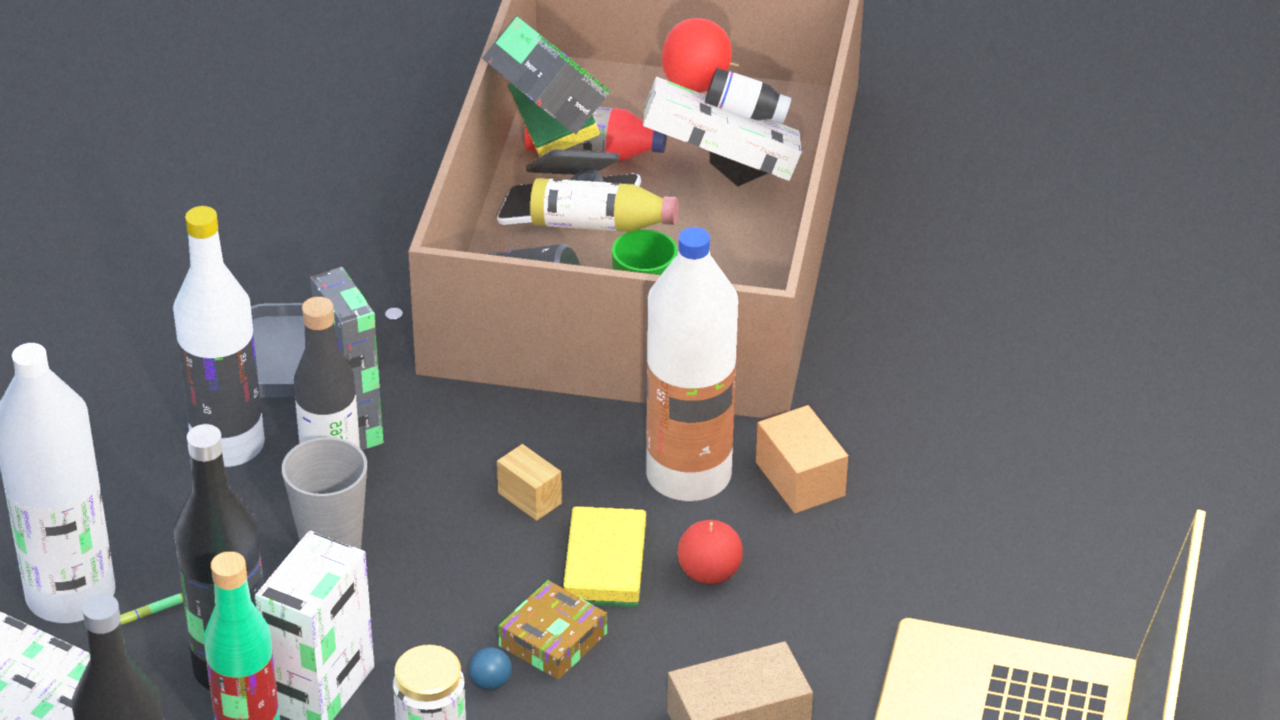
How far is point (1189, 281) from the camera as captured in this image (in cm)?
329.3

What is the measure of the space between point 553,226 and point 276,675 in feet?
2.18

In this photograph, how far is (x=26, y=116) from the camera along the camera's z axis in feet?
11.50

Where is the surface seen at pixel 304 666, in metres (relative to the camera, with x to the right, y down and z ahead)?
(-0.309, 0.283, 2.742)

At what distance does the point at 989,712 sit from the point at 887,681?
102 mm

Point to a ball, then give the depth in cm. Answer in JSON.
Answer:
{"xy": [490, 668], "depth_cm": 280.9}

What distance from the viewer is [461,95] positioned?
139.45 inches

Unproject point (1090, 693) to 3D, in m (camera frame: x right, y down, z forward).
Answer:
(0.427, 0.316, 2.820)

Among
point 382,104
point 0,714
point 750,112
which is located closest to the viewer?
point 0,714

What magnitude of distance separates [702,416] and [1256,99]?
969 millimetres

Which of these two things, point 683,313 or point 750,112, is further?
point 750,112

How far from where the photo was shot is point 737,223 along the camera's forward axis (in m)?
3.36

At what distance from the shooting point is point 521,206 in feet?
10.99

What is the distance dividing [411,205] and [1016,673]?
953 mm

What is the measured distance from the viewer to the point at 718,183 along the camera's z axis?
3414 mm

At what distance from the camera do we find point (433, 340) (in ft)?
10.28

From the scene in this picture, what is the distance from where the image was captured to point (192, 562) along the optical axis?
271.7cm

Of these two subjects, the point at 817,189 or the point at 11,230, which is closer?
the point at 817,189
